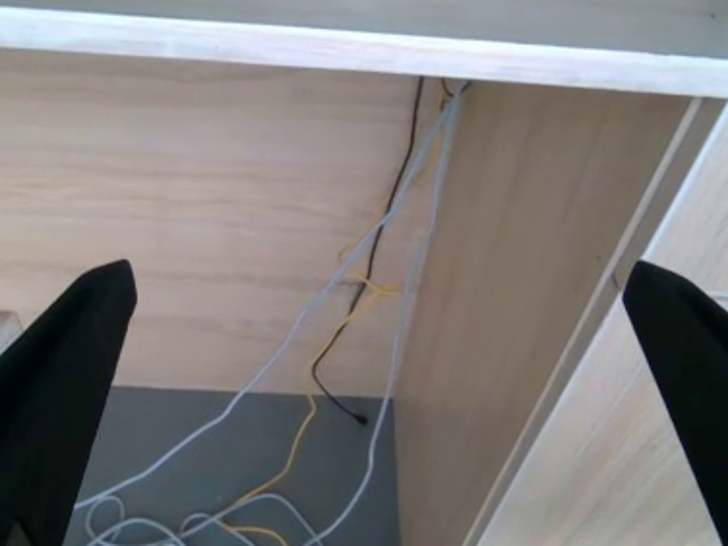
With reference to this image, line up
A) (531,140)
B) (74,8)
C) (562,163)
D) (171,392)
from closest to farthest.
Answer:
(74,8)
(562,163)
(531,140)
(171,392)

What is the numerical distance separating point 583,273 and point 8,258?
0.949 meters

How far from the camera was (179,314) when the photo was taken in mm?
1130

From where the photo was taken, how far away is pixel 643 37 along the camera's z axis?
0.299m

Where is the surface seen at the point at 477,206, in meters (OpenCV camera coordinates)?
(0.127, -0.073, 0.734)

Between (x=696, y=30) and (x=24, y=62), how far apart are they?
0.792m

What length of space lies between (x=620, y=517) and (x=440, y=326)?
348 millimetres

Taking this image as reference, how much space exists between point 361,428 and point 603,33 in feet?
3.354

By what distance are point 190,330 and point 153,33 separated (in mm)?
943

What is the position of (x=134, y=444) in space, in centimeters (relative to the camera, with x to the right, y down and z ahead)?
(-42.9, 32.3, 117.9)

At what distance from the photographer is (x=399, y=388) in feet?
3.890

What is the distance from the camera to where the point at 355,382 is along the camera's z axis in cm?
125.0

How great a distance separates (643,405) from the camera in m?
0.471

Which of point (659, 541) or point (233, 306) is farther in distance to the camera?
point (233, 306)

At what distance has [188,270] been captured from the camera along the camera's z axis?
1.059 meters

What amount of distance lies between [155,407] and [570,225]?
98.2 cm

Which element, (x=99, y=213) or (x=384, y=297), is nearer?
(x=99, y=213)

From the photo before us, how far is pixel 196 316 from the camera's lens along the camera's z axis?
113.3 cm

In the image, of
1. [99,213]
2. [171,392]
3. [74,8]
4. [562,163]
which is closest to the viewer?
[74,8]

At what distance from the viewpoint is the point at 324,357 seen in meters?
1.206

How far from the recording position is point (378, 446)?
3.945 feet

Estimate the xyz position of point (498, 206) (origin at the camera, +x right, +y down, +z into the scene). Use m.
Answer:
(0.136, -0.066, 0.661)

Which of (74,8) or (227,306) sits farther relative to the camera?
(227,306)
